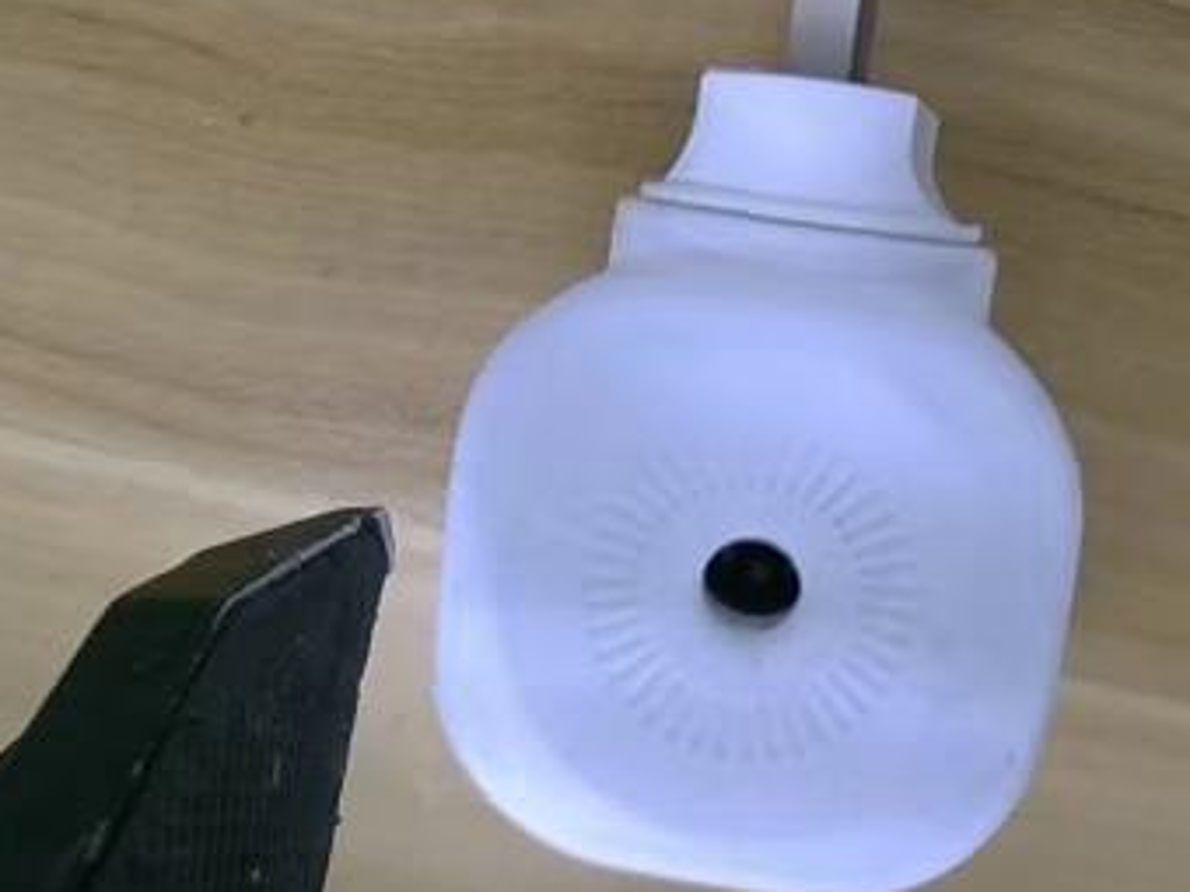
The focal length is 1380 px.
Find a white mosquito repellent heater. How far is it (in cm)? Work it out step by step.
Position in the image: (757, 585)
Edges: (495, 356), (1069, 441)
Size in pixels = √((1069 - 495)² + (441 - 356)²) = 580 px
True size ≈ 4.5 cm
Depth = focal length · true size / size in pixels = 1380 · 4.5 / 580 = 10.7 cm
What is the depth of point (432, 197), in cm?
16.1
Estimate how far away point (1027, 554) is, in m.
0.104
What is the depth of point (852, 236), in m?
0.111
